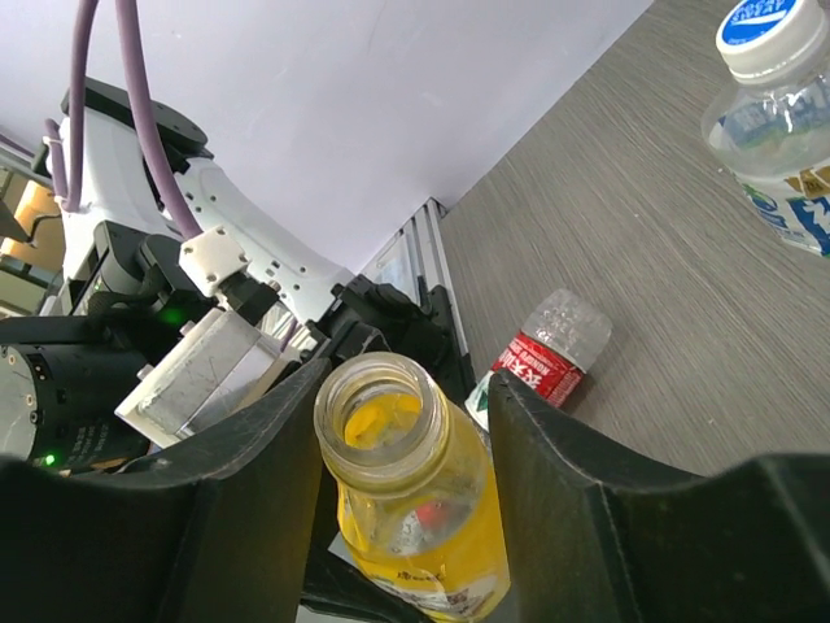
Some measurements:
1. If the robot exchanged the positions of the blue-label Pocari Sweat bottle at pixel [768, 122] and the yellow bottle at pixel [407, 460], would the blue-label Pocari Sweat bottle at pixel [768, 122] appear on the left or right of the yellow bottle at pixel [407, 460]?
left
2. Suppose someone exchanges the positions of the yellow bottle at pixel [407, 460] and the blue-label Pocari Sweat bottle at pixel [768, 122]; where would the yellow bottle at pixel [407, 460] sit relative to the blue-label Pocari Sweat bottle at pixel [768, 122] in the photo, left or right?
right
